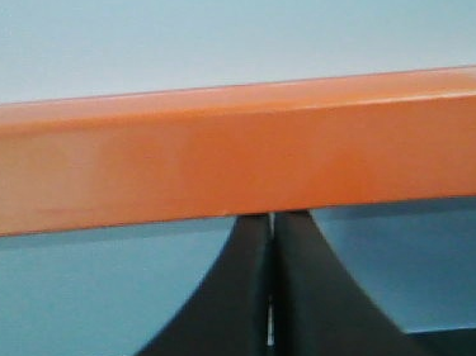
Input: Find the gripper-frame vertical offset from the pointing axis to the orange bar at pixel <286, 146>. Give it in inches.
Output: Up: 1.0 inches.
